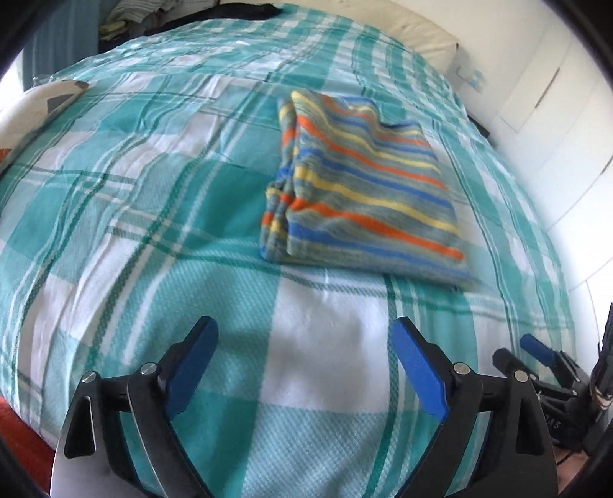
Order the bed seen at (153,199) and the folded striped garment seen at (360,191) by distance to the camera: which is closest? Answer: bed
Order the point at (441,300) and the point at (380,436) by distance to the camera: which is closest? Answer: point at (380,436)
Order the point at (286,316) and the point at (359,89) by distance to the camera: which is closest? Answer: point at (286,316)
Order the point at (119,134) and the point at (422,389) by distance to the camera: which is closest? Answer: point at (422,389)
Estimate the real-world distance between the folded striped garment seen at (360,191) and the point at (286,316). I need it in cm. Digits only. Answer: 11.4
Give the depth of the point at (362,369) relative to the camera. I need it in cm. Digits only. Answer: 11.4
